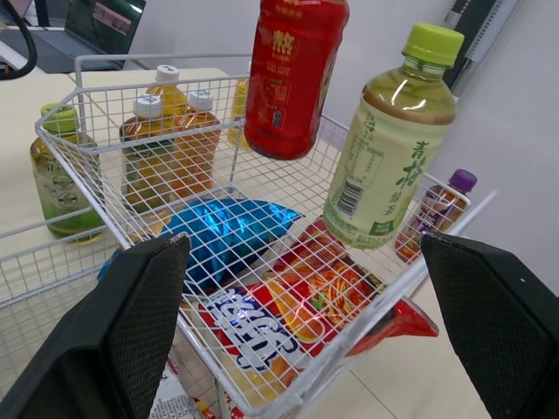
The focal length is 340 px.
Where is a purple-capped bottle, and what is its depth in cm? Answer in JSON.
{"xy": [441, 209], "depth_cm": 46.1}
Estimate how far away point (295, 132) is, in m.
0.240
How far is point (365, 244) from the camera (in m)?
0.249
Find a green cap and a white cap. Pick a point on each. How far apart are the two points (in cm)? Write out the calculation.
Green cap: pixel (433, 44), depth: about 17.9 cm
White cap: pixel (201, 99), depth: about 39.5 cm
Offset in the image plane: about 17.8 cm
Depth offset = 39.5 - 17.9 = 21.6 cm
Straight-line distance = sqrt(offset in the image plane^2 + depth offset^2) = sqrt(17.8^2 + 21.6^2) = 28.0 cm
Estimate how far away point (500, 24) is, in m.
0.612
